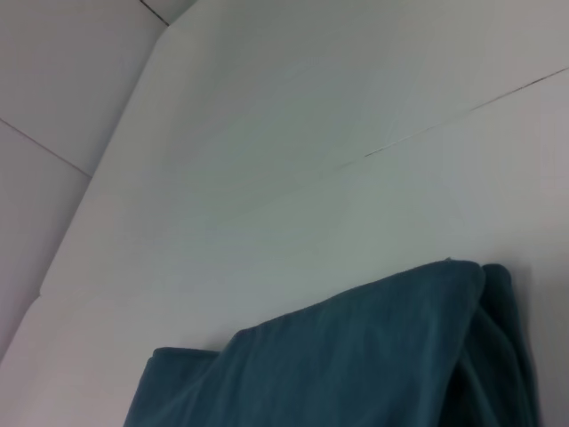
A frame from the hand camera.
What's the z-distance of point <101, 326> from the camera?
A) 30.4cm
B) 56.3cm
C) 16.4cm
B)
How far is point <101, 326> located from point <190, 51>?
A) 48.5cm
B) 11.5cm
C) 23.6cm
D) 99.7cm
A)
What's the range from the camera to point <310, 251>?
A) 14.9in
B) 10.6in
A)
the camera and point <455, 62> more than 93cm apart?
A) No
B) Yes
A)
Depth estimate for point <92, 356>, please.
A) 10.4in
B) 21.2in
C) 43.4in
B)
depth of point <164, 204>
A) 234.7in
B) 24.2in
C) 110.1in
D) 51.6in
B)
